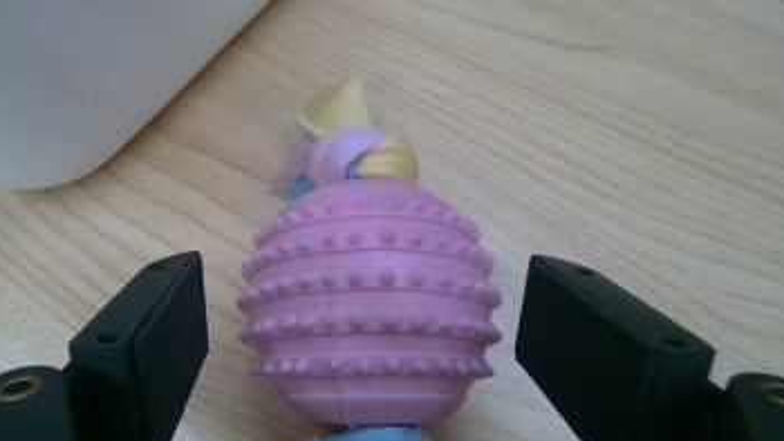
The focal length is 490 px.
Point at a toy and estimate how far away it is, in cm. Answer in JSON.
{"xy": [370, 298], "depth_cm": 7.7}
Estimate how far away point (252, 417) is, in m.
0.131
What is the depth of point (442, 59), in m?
0.170
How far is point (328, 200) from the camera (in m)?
0.085
